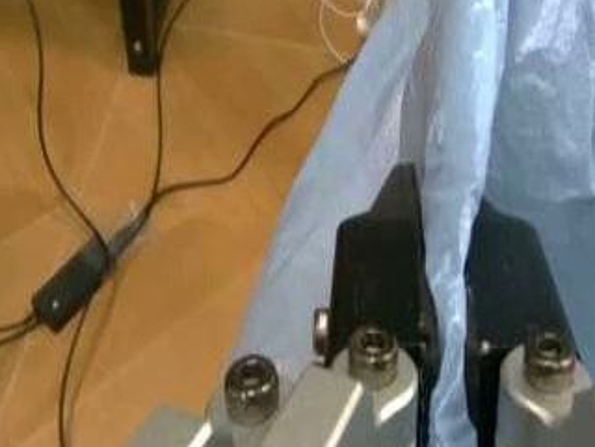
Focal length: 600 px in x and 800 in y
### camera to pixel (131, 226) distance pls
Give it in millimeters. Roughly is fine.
That's 1084mm.

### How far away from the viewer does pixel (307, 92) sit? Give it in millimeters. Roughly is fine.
Estimated at 1289mm.

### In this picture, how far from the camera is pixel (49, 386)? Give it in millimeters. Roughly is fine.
It's about 961mm away.

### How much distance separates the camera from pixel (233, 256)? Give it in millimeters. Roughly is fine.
Roughly 1082mm from the viewpoint.

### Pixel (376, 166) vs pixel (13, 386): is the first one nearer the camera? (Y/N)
Y

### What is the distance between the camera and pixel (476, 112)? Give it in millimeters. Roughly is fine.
About 103mm from the camera.

